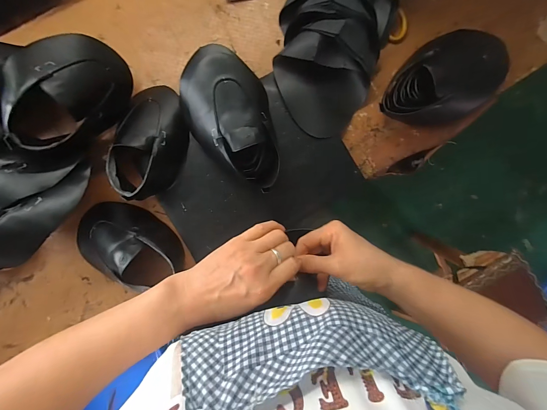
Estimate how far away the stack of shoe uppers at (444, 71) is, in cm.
60.3
